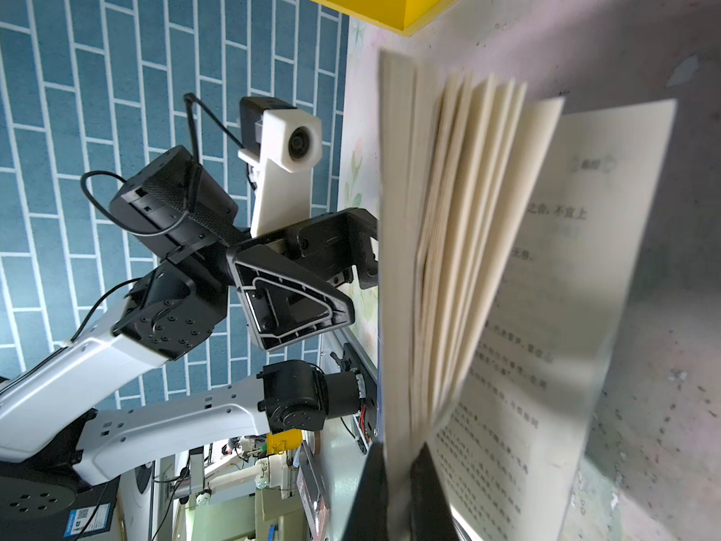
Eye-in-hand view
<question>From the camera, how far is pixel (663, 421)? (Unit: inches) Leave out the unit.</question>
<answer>4.9</answer>
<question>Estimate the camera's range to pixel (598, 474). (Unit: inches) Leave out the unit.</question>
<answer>6.0</answer>
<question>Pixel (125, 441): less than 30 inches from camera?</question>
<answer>Yes.</answer>
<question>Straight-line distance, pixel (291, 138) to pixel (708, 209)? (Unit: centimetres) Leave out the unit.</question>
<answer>20.8</answer>
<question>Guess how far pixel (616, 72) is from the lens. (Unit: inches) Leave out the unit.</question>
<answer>5.9</answer>
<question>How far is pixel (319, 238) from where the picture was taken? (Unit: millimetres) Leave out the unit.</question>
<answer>229</answer>
